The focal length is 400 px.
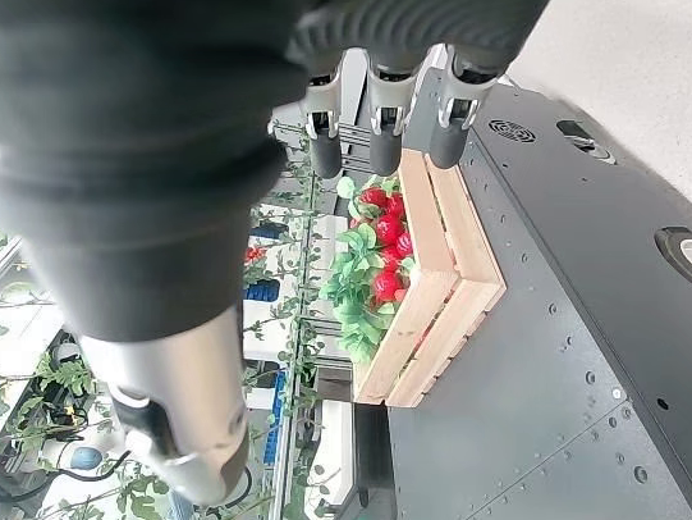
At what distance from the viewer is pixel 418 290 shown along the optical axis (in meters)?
0.62

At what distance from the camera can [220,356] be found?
65 millimetres

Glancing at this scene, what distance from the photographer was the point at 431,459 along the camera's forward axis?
30.82 inches

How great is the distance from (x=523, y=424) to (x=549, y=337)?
11.9cm

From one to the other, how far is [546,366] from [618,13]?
0.99 m

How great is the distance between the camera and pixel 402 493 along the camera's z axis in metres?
0.92

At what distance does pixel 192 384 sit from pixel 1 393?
5.773 feet

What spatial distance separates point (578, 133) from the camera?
3.282 ft

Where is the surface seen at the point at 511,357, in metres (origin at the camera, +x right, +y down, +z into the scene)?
(0.228, 0.136, 0.569)

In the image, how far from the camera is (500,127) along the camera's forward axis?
0.91 meters

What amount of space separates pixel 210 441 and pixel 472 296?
0.60 metres

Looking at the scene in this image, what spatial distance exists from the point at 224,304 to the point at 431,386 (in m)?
0.84

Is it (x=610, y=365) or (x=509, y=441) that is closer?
(x=610, y=365)

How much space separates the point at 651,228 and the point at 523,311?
289 mm

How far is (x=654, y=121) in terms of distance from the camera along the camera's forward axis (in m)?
0.88

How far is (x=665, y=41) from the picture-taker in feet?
2.87

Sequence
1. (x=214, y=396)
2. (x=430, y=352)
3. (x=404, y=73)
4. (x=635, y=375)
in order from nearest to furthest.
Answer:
(x=214, y=396), (x=404, y=73), (x=635, y=375), (x=430, y=352)

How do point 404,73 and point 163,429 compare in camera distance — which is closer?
point 163,429

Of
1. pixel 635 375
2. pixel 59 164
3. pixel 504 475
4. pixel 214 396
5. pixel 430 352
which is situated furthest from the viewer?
pixel 430 352

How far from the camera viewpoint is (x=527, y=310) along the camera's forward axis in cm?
54.9

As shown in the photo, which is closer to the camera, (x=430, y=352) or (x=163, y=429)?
(x=163, y=429)

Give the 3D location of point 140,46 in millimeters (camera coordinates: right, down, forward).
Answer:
(-23, -23, 44)

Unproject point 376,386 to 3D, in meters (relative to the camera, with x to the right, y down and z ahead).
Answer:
(0.065, 0.269, 0.859)
